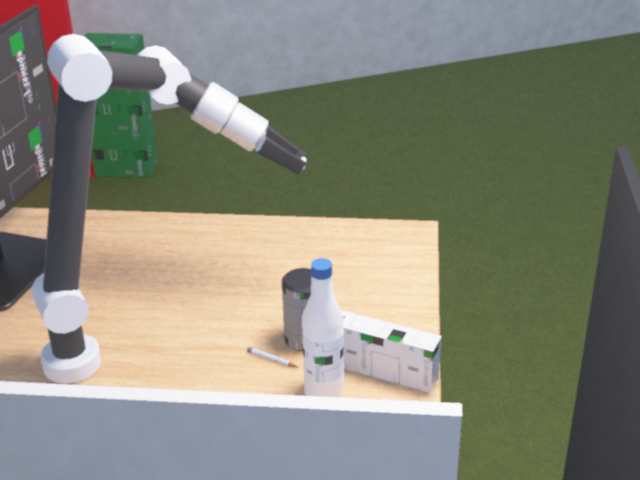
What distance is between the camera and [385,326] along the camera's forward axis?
4.910ft

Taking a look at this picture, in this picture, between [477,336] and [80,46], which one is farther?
[477,336]

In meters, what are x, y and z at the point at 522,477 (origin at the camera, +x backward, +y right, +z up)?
(-2.529, 0.518, -0.608)

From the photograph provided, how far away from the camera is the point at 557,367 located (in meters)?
2.889

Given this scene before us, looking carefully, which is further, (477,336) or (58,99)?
(477,336)

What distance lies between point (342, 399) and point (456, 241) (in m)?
2.375

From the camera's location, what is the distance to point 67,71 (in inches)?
50.58

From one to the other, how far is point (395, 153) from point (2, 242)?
94.10 inches

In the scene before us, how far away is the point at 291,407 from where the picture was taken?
1135 mm

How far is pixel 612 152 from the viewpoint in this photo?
4008 millimetres

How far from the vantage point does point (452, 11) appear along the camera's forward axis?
15.363 ft

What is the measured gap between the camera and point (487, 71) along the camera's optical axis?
472.4cm

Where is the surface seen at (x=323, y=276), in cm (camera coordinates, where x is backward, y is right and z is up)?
(-137.0, 0.5, -5.1)

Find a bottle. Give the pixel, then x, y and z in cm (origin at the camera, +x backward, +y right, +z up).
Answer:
(323,336), at (-140.8, 0.5, -13.7)

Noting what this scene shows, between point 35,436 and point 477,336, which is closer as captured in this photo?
point 35,436

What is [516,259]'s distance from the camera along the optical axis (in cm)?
336.8

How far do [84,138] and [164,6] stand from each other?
2988 millimetres

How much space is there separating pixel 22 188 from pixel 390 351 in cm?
77.3

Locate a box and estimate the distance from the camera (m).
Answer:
(391, 352), 1.482 m
